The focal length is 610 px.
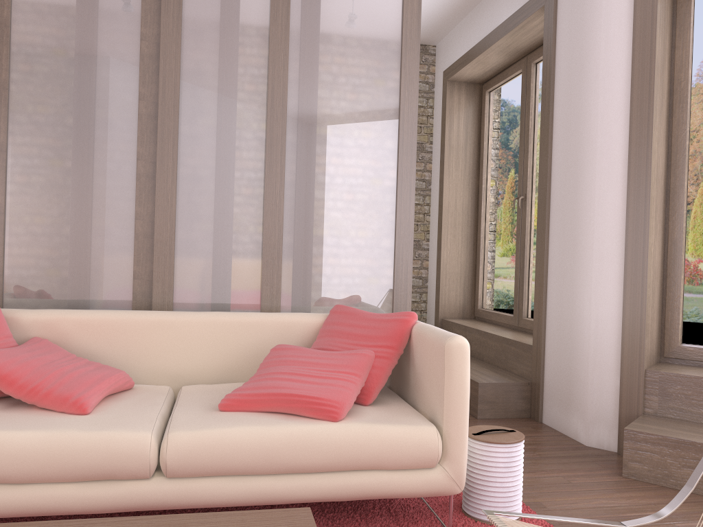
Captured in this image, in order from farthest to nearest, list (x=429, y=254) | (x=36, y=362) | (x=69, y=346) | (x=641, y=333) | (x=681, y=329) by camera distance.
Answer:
1. (x=429, y=254)
2. (x=681, y=329)
3. (x=641, y=333)
4. (x=69, y=346)
5. (x=36, y=362)

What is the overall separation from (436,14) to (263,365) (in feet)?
13.5

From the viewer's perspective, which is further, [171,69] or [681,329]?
[681,329]

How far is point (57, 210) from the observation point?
3.00m

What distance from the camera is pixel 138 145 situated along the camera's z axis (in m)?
3.06

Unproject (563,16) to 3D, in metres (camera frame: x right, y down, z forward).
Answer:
(1.35, -1.57, 3.86)

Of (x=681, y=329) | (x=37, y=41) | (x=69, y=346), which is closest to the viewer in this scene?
(x=69, y=346)

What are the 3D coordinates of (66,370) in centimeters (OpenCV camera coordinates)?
(-110, 41, 235)

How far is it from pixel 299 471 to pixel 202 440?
0.35 m

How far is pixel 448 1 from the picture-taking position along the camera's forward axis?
518 centimetres

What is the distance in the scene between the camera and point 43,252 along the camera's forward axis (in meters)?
2.99

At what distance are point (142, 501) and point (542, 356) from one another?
108 inches

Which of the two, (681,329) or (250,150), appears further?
(681,329)

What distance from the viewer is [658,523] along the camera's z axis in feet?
8.06

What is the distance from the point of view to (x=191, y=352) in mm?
2797

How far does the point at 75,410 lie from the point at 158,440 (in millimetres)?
346

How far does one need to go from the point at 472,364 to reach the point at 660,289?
5.24ft

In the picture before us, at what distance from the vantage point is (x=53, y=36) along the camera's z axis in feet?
9.78

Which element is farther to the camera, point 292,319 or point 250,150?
point 250,150

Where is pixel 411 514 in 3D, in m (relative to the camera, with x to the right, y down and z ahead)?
(0.24, 1.00, 2.42)

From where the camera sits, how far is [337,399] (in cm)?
222

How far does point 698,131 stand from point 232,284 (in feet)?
9.04

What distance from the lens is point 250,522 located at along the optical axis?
1.45 m
